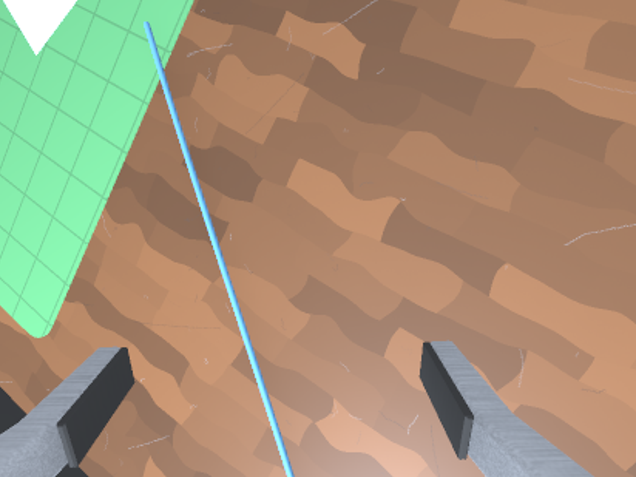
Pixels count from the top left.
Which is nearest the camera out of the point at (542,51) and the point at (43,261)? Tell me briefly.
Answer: The point at (542,51).
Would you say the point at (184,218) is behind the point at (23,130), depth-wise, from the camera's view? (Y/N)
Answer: N
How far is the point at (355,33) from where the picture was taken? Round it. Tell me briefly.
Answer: I'd estimate 17 centimetres.
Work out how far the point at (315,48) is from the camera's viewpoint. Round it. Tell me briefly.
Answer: It's roughly 17 centimetres from the lens.
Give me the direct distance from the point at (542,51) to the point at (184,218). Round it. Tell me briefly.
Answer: Somewhere around 18 centimetres.
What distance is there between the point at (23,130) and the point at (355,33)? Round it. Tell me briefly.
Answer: It's about 23 centimetres.
